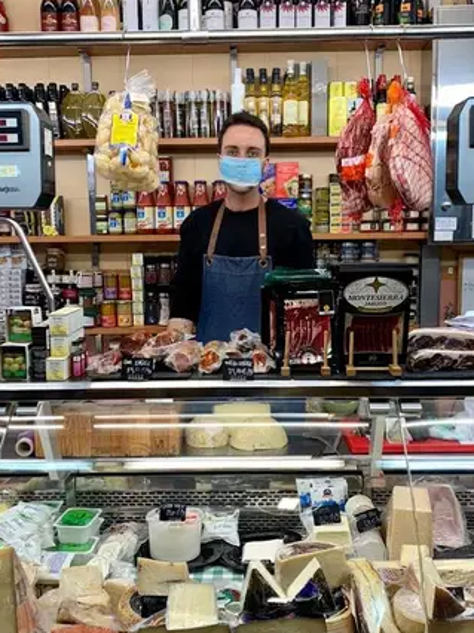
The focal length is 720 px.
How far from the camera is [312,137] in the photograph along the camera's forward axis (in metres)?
4.70

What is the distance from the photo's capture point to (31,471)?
84.1 inches

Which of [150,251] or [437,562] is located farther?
[150,251]

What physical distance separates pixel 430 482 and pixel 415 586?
0.46 metres

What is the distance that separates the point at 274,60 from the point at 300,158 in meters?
0.71

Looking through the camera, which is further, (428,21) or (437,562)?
(428,21)

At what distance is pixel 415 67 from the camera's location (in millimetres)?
5144

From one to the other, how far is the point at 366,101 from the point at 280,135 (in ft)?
6.41

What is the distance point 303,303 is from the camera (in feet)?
5.79

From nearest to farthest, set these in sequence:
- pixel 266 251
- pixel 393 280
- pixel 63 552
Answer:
pixel 393 280 → pixel 63 552 → pixel 266 251

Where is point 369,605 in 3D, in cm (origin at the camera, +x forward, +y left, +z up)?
(165, -30, -66)

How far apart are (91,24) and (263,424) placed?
3.69 m

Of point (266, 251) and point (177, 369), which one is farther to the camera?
point (266, 251)

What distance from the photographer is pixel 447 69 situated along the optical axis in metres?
4.66

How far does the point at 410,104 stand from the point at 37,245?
134 inches

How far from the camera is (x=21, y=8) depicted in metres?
5.22

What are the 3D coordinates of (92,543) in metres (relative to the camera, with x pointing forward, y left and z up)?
(2.09, 0.42, -0.65)

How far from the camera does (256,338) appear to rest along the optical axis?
199cm

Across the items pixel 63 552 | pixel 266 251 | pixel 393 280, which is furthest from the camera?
pixel 266 251

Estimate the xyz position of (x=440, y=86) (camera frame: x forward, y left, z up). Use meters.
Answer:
(4.69, -1.33, 1.50)

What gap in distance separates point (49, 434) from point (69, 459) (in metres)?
0.14

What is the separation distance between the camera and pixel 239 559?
6.59 ft

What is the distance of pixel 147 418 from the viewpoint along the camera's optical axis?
215 cm
